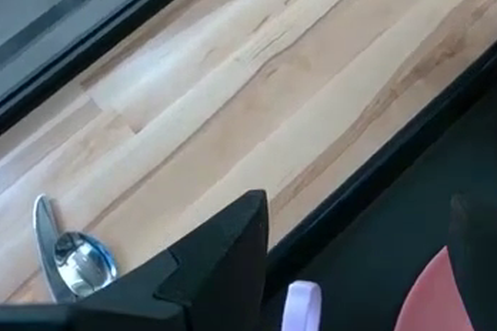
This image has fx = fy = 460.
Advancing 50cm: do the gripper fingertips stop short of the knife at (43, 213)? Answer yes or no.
no
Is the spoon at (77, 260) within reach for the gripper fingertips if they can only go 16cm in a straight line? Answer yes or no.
no
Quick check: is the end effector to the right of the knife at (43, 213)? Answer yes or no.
yes
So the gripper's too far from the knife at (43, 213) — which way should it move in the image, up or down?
down
